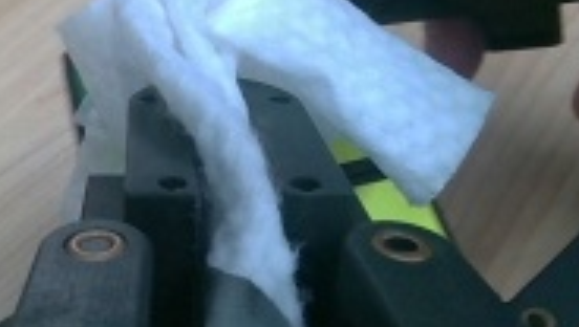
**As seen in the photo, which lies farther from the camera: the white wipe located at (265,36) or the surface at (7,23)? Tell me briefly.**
The surface at (7,23), I'd say.

